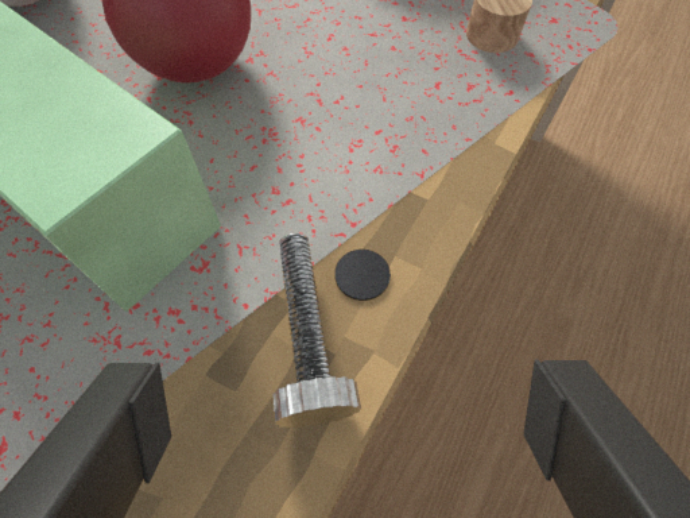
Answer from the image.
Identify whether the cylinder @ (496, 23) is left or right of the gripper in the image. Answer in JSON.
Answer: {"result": "right"}
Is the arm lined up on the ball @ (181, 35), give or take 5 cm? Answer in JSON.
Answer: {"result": false}
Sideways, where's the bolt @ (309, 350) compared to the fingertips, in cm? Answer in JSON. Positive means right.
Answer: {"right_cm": -1.3}
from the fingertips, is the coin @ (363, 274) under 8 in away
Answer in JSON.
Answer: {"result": true}
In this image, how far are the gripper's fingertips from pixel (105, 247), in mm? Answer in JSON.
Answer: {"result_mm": 97}
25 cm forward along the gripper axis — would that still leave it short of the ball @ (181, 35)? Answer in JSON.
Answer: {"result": false}
